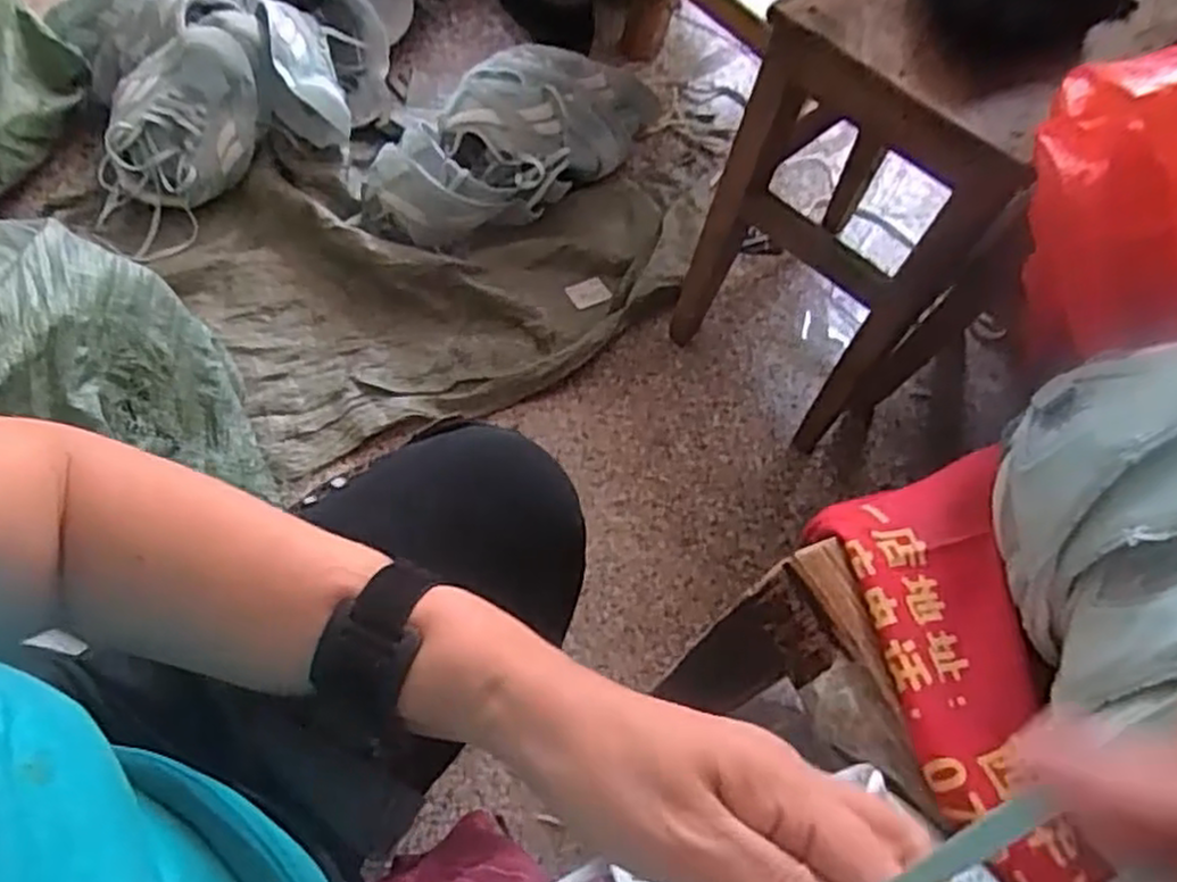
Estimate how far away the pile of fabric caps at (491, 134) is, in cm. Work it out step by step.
Opposite edges: (368, 226), (631, 71)
Real size ≈ 37.8 cm
Size in pixels = √((631 − 368)² + (226 − 71)²) = 305 px
Focal length ≈ 830 px
Distance from the camera = focal length × real size ÷ size in pixels = 830 × 37.8 ÷ 305 = 102.9 cm
